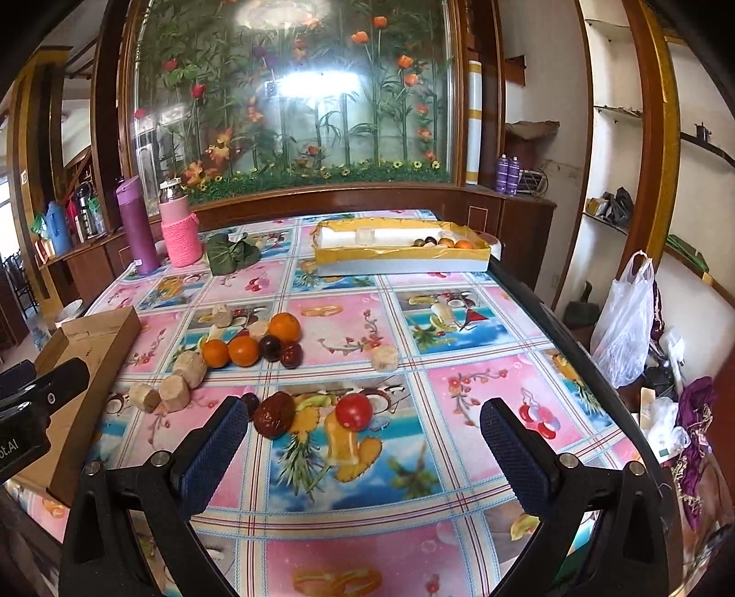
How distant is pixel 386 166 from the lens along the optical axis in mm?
1326

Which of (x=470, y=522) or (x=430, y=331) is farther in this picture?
(x=430, y=331)

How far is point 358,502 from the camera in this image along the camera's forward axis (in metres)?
0.163

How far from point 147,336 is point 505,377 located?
1.501 ft

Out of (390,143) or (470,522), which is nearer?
(470,522)

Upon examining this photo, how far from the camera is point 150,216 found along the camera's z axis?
1186 millimetres

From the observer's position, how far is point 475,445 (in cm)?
19.7

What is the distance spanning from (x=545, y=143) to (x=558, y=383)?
5.645 ft

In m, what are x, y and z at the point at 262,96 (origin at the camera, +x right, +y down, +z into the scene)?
(-0.489, -1.075, 0.997)

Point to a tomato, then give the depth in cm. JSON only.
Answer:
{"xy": [354, 410], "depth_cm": 20.8}

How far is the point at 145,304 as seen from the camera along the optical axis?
38.8 centimetres

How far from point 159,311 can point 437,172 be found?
1431 mm

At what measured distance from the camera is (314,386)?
25.7cm

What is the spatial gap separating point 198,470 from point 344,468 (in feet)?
0.475

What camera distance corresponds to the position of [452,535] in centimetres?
13.4

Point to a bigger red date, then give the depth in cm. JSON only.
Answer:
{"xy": [274, 420], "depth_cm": 20.1}

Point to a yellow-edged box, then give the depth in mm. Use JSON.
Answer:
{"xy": [400, 257], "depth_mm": 420}

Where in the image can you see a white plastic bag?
(625, 322)

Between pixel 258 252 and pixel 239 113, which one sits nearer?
pixel 258 252

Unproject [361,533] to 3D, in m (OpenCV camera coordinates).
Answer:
(-0.001, 0.139, 0.142)

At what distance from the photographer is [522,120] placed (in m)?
1.270
